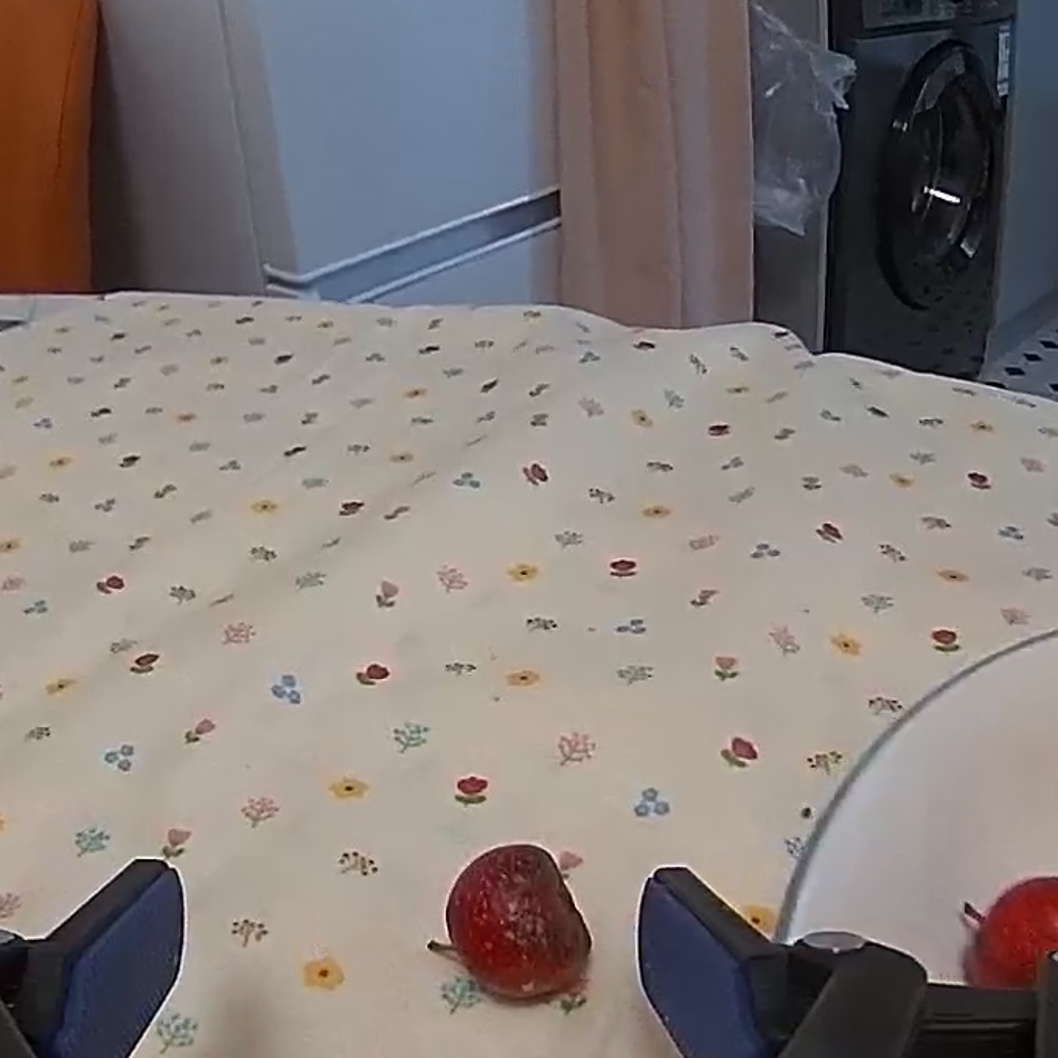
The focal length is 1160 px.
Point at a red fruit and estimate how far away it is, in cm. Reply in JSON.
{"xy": [516, 923], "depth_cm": 18.7}
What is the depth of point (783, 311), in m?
1.481
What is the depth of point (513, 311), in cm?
45.2
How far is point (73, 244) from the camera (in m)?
0.956
